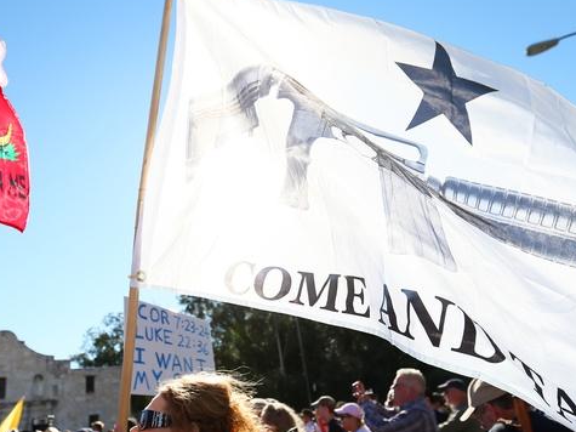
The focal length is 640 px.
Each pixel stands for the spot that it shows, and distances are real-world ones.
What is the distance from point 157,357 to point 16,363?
50683mm

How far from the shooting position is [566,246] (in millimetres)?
3135

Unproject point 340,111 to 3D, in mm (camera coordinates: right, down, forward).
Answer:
(273, -555, 3477)

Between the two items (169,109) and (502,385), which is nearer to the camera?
(502,385)

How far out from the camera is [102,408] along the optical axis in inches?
1962

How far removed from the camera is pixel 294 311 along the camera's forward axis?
290 centimetres

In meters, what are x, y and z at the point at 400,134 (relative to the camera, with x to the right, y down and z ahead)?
(0.58, -0.42, 3.43)

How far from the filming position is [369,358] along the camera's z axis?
35491 mm

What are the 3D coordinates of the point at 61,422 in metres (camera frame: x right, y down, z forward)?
(-17.91, 16.33, 48.88)

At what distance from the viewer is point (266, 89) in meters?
3.46

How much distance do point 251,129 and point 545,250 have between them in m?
1.55

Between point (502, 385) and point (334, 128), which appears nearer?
point (502, 385)

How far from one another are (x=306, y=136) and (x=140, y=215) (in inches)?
43.4

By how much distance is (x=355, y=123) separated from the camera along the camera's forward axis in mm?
3462

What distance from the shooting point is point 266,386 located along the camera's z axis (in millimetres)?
35666

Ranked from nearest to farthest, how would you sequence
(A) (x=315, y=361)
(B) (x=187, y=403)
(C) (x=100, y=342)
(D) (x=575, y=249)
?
(B) (x=187, y=403), (D) (x=575, y=249), (A) (x=315, y=361), (C) (x=100, y=342)

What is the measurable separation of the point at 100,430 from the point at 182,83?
11.7 metres

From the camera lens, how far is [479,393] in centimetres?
381

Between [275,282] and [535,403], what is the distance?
47.1 inches

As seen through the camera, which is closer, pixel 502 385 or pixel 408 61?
pixel 502 385

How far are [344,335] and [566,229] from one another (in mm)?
34647

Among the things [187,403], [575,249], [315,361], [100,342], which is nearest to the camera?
[187,403]

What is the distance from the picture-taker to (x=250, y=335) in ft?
131
